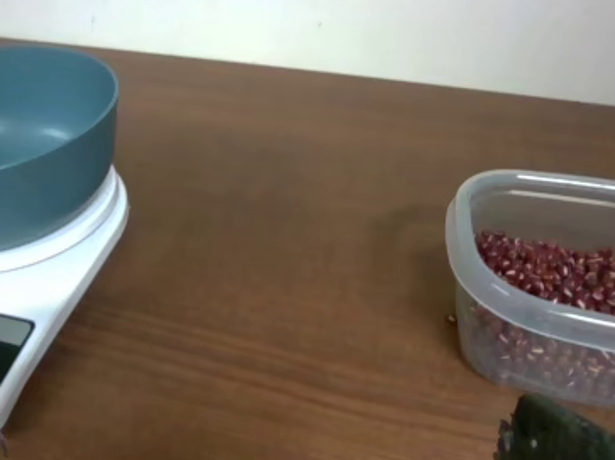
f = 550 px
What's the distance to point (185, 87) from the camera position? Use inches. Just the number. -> 22.0
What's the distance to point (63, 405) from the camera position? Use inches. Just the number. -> 10.5
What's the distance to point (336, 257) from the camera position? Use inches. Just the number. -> 14.6
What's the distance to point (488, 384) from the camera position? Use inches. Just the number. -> 11.9
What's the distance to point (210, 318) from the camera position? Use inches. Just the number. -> 12.6
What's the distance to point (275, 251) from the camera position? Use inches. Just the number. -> 14.6
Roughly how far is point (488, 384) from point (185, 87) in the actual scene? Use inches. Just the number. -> 16.2
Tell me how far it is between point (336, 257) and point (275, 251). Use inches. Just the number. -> 1.6
